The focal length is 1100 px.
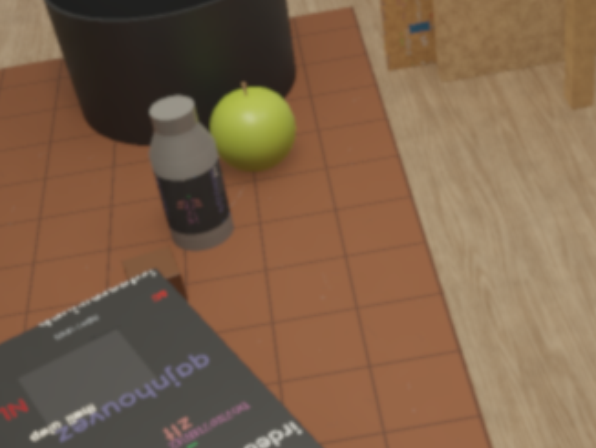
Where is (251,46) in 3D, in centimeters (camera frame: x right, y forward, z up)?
(-3.7, 89.4, 14.1)

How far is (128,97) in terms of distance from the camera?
89.4 centimetres

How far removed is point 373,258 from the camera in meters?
0.760

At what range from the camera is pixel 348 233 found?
0.788m

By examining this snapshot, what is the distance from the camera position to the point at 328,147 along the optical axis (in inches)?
34.72

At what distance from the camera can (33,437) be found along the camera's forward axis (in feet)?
1.914

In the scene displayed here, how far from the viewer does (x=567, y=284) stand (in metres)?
1.918

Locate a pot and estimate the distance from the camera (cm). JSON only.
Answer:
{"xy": [178, 42], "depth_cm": 86.0}

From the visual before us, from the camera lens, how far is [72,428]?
58.5cm

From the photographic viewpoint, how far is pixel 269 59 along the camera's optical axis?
91.7 centimetres

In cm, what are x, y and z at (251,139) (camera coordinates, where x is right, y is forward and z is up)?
(-3.5, 82.9, 6.2)

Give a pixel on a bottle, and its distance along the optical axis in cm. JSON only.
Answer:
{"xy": [189, 176], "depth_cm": 75.9}
